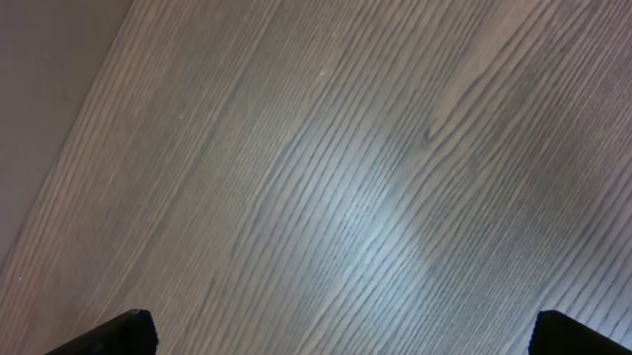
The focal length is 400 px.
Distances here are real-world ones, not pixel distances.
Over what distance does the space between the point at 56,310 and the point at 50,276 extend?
0.139ft

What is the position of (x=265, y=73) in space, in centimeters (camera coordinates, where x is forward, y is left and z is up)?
(42.9, 5.3, 11.0)

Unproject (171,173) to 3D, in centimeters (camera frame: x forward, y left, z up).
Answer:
(45.6, 16.2, 0.4)

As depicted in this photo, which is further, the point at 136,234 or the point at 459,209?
the point at 136,234

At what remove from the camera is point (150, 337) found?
0.322 ft

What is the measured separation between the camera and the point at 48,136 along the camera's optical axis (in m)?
0.476

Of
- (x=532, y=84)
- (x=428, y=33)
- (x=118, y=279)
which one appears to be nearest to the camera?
(x=532, y=84)

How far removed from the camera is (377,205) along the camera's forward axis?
39.1 cm

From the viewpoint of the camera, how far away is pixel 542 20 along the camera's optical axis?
356 mm

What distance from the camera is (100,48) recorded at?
474mm

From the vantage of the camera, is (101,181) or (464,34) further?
(101,181)

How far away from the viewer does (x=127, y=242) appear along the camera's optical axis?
468mm

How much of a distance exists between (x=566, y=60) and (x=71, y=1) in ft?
1.601

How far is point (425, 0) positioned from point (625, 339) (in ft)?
1.186

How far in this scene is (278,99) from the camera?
0.424 meters

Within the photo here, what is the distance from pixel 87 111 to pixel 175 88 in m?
0.121

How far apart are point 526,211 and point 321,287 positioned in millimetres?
211

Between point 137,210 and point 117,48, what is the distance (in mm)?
193

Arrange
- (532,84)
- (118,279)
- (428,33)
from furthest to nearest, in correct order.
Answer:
(118,279) → (428,33) → (532,84)

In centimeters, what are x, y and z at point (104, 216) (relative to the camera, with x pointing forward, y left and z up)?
(47.8, 24.9, -4.7)

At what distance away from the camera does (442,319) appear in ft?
1.214

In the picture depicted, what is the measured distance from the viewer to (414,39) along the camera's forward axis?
388 mm

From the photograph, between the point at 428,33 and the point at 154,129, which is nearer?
the point at 428,33
